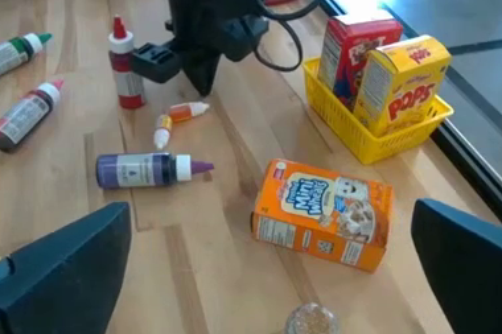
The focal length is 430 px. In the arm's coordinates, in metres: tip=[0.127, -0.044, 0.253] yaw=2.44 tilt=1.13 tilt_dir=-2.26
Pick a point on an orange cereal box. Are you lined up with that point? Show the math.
Orange cereal box: pixel (321, 215)
Going straight down, the gripper lands: below the picture
Gap right in the picture: about 0.058 m
Gap up in the picture: about 0.163 m
Picture right, in the arm's axes = (cos(yaw), sin(yaw)) = (cos(2.44), sin(2.44)) = (-0.764, 0.645)
Picture up, in the arm's axes = (-sin(yaw), cos(yaw)) = (-0.645, -0.764)
Move = gap right * picture right + gap up * picture up = 0.058 * (-0.764, 0.645) + 0.163 * (-0.645, -0.764) = (-0.149, -0.087) m
Target = tip + move = (0.127, -0.044) + (-0.149, -0.087) = (-0.022, -0.131) m
Length of the move = sqrt((-0.149)^2 + (-0.087)^2) = 0.173 m
Lined up (within 0.02 m)? 0.173 >= 0.02, so no
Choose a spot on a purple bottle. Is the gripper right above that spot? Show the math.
Purple bottle: pixel (149, 169)
Going straight down, the gripper lands: below the picture
Gap right in the picture: about -0.107 m
Gap up in the picture: about 0.225 m
Picture right, in the arm's axes = (cos(yaw), sin(yaw)) = (cos(2.44), sin(2.44)) = (-0.764, 0.645)
Picture up, in the arm's axes = (-sin(yaw), cos(yaw)) = (-0.645, -0.764)
Move = gap right * picture right + gap up * picture up = -0.107 * (-0.764, 0.645) + 0.225 * (-0.645, -0.764) = (-0.063, -0.241) m
Target = tip + move = (0.127, -0.044) + (-0.063, -0.241) = (0.064, -0.285) m
Length of the move = sqrt((-0.063)^2 + (-0.241)^2) = 0.249 m
Lined up (within 0.02 m)? 0.249 >= 0.02, so no
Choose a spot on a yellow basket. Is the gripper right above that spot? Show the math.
Yellow basket: pixel (366, 136)
Going straight down, the gripper lands: below the picture
Gap right in the picture: about 0.119 m
Gap up in the picture: about 0.267 m
Picture right, in the arm's axes = (cos(yaw), sin(yaw)) = (cos(2.44), sin(2.44)) = (-0.764, 0.645)
Picture up, in the arm's axes = (-sin(yaw), cos(yaw)) = (-0.645, -0.764)
Move = gap right * picture right + gap up * picture up = 0.119 * (-0.764, 0.645) + 0.267 * (-0.645, -0.764) = (-0.263, -0.127) m
Target = tip + move = (0.127, -0.044) + (-0.263, -0.127) = (-0.136, -0.171) m
Length of the move = sqrt((-0.263)^2 + (-0.127)^2) = 0.292 m
Lined up (within 0.02 m)? 0.292 >= 0.02, so no
